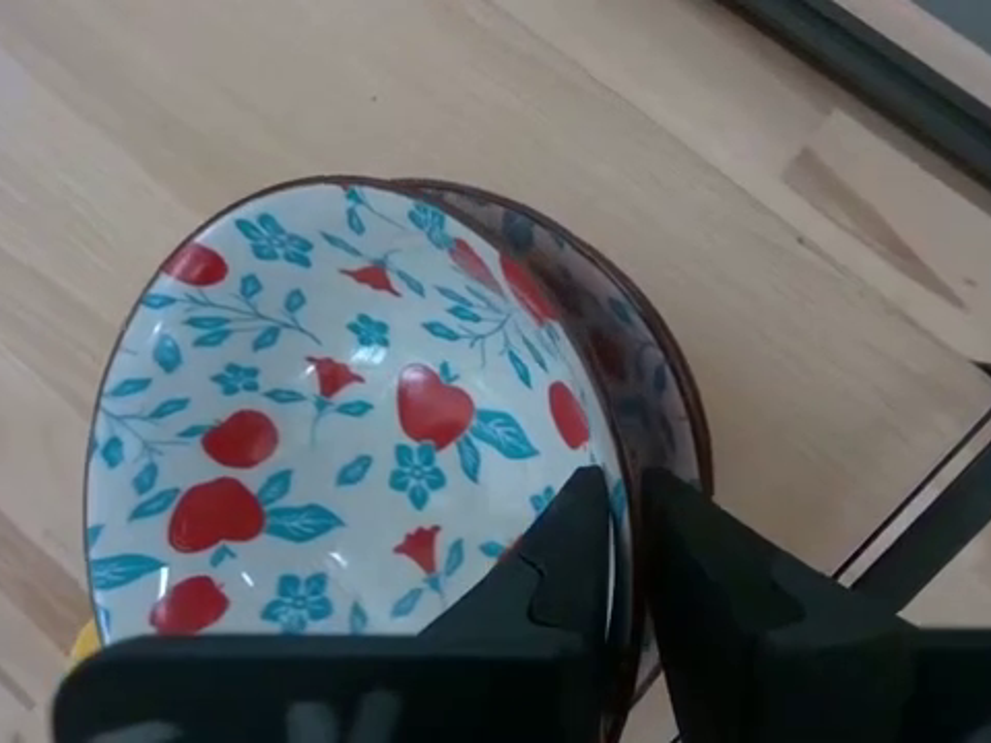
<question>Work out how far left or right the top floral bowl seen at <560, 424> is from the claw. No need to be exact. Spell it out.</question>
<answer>Left by ten millimetres.</answer>
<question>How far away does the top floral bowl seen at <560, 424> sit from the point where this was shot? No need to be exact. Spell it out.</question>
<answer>One hundred thirty-eight millimetres.</answer>
